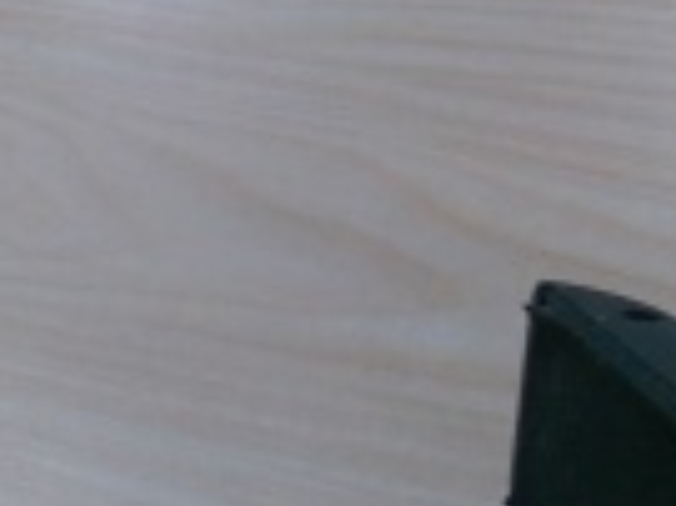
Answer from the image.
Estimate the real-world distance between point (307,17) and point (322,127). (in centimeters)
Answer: about 3.4 centimeters
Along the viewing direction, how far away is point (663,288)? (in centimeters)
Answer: about 18.8 centimeters
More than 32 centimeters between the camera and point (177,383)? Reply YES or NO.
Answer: NO
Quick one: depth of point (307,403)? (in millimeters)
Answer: about 175 millimeters
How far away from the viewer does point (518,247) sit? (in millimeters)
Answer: about 194 millimeters
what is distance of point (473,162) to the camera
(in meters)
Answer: about 0.207 meters
